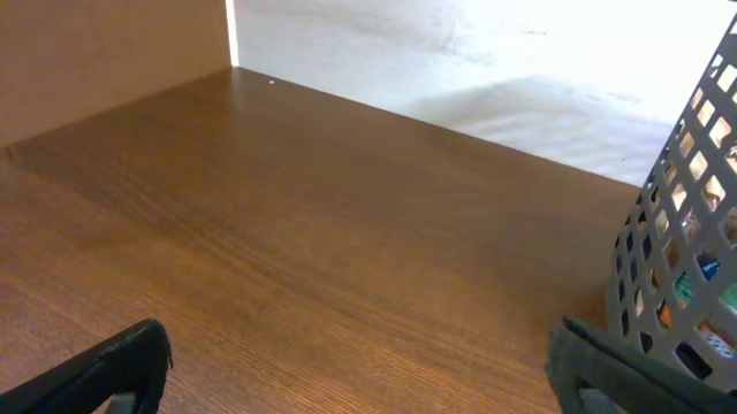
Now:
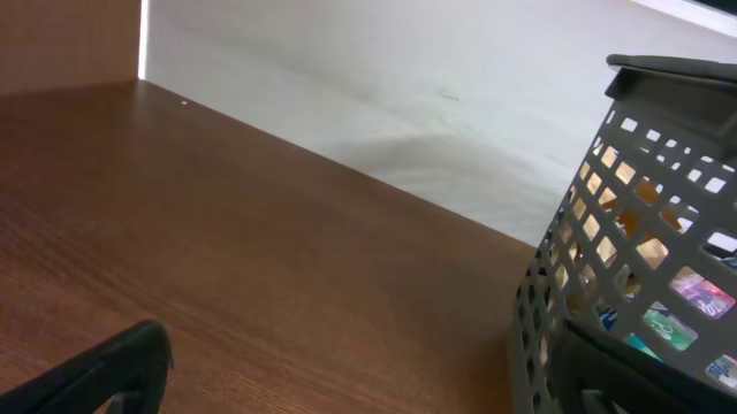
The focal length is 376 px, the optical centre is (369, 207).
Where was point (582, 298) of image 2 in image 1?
[682, 247]
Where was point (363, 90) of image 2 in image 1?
[438, 41]
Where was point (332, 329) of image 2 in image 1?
[415, 283]
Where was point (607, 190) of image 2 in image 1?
[720, 120]
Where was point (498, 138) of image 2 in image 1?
[596, 70]
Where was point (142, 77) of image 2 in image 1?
[235, 64]
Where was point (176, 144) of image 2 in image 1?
[268, 122]
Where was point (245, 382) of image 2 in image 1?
[338, 329]
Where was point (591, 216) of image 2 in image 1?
[699, 153]
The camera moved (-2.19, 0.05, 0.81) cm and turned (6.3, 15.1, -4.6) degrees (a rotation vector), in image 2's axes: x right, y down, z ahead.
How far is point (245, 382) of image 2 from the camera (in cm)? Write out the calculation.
In image 1: (338, 329)
Lens distortion: small
Corrected for the turn = (338, 329) rotated by (-6.3, -15.1, 4.6) degrees = (217, 379)
Disparity in x = 217 − 245 = -28 px
Pixels from centre = 217 − 369 = -152 px
Depth = (focal length × move right − pixels from centre × move ahead) / disparity = (376 × (-2.19) − (-152) × 0.81) / (-28) = (-823.44 − (-123.12)) / (-28) = -700.32 / (-28) = 25.0 cm
